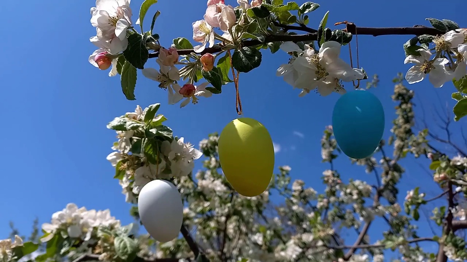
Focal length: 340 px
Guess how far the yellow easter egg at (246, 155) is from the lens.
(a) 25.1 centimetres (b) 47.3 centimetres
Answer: a
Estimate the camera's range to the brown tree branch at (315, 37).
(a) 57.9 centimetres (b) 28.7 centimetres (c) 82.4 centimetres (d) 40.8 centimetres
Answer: b
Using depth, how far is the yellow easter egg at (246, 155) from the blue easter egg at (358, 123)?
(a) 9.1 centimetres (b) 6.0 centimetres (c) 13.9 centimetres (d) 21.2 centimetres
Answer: a
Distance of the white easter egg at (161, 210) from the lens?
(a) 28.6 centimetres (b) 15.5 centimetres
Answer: a
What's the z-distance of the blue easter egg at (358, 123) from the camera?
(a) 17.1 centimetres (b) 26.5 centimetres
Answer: b
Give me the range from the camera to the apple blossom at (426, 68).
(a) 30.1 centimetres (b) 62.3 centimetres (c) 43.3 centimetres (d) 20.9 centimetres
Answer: a
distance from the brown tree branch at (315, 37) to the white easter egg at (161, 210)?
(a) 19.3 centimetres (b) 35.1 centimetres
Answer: a
